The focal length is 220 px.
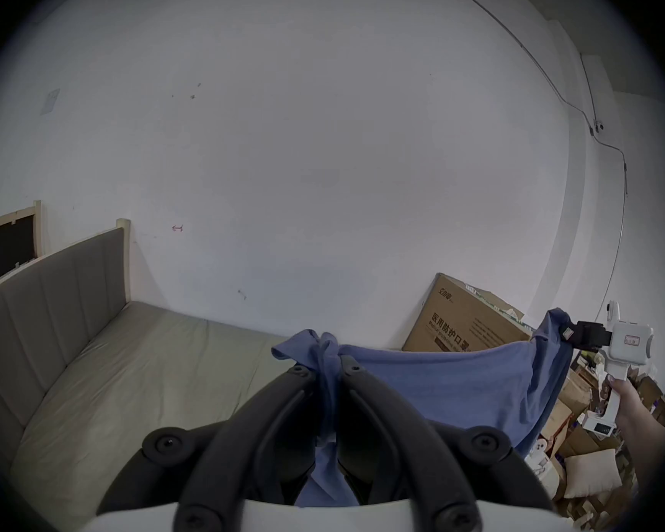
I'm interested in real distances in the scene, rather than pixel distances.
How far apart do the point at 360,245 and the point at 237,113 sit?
0.745 meters

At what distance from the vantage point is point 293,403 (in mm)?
72

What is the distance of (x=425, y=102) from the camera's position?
0.768 meters

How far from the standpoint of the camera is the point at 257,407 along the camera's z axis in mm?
64

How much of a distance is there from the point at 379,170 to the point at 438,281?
2.114 feet

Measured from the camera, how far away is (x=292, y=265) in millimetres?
890

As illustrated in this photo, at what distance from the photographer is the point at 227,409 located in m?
0.513

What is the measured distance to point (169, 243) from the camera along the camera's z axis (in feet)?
2.453

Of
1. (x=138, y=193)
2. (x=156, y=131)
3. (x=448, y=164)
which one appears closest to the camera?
(x=156, y=131)

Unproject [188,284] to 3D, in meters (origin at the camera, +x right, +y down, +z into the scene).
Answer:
(-0.631, 0.082, 0.819)

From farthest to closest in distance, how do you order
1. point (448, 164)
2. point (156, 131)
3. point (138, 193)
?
point (448, 164) > point (138, 193) > point (156, 131)

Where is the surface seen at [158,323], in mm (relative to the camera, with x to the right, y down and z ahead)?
(-733, 244, 704)

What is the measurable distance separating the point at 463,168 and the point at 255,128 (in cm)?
97.7

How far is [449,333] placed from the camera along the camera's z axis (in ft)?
2.966

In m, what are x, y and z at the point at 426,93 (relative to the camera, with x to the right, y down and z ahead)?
(0.450, -0.810, 0.754)

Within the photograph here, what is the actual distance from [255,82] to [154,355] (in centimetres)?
109.4

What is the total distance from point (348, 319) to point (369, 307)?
114 mm

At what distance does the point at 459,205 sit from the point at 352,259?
62.6 centimetres

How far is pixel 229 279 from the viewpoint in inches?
33.56

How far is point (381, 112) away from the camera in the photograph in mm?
759

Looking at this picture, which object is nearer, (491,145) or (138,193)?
(138,193)

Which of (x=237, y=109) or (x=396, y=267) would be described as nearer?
(x=237, y=109)

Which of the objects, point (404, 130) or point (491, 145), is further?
point (491, 145)
